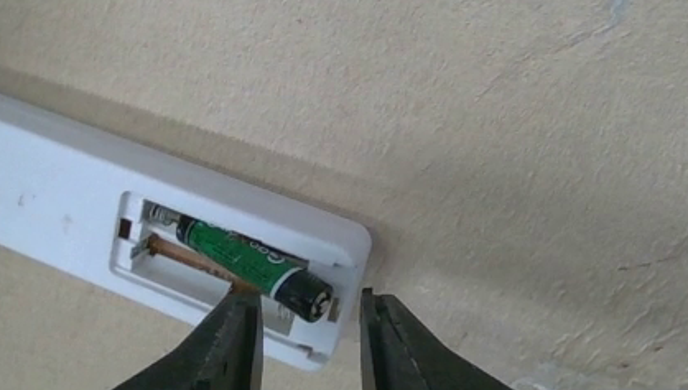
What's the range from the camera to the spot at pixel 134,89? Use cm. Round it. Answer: roughly 19 cm
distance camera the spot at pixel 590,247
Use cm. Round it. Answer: roughly 18 cm
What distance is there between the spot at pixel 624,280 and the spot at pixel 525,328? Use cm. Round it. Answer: roughly 3 cm
